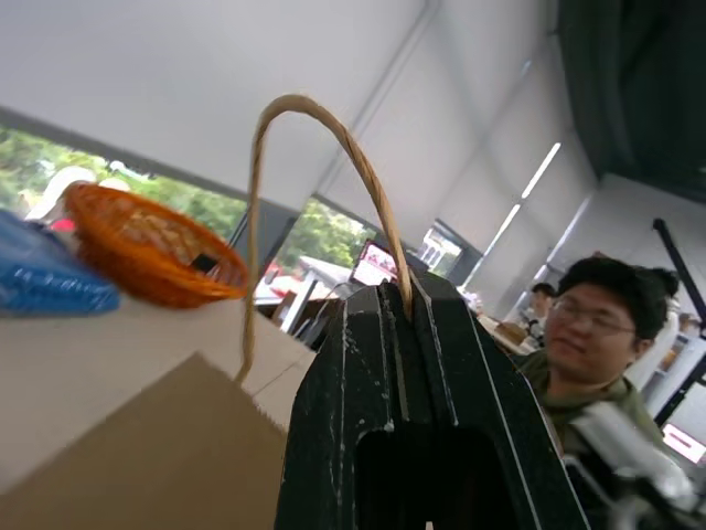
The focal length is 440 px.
In this picture, how far from the camera is the orange basket seen at column 149, row 258 (inches)? Roughly is fine. Reply in plain English. The depth of the orange basket seen at column 149, row 258 is 20 inches.
Camera distance of pixel column 109, row 191 (inches)? Roughly is fine. Reply in plain English. Pixel column 109, row 191 has a depth from the camera of 25 inches.
Find the distance between the orange basket seen at column 149, row 258 and pixel column 109, row 191. (Unit: inches) Roughly is fine. Reply in plain English. Going straight from the orange basket seen at column 149, row 258 to pixel column 109, row 191 covers 8 inches.
Compare the depth of pixel column 586, row 349 and pixel column 102, row 301; which is closer to the camera? Reply in plain English. Comparing pixel column 586, row 349 and pixel column 102, row 301, the smaller distance from the camera belongs to pixel column 102, row 301.
Give the depth of pixel column 138, row 200 relative to the camera. (Unit: inches) Roughly is fine. Reply in plain English. The range from the camera to pixel column 138, row 200 is 27 inches.
Could you tell me how far apart pixel column 309, row 401 and pixel column 102, row 301 really are (inches)? Roughly is fine. Reply in plain English. The distance from pixel column 309, row 401 to pixel column 102, row 301 is 19 inches.
